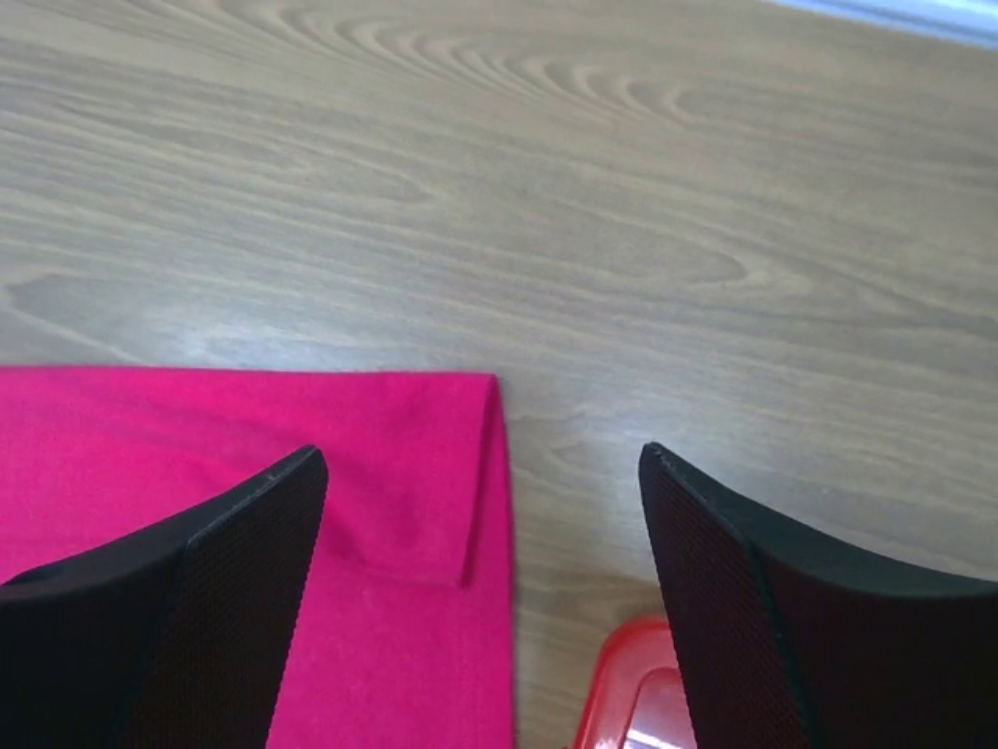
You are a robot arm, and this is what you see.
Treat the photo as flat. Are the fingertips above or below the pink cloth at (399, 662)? above
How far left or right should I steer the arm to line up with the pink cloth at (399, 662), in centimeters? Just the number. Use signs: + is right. -3.9
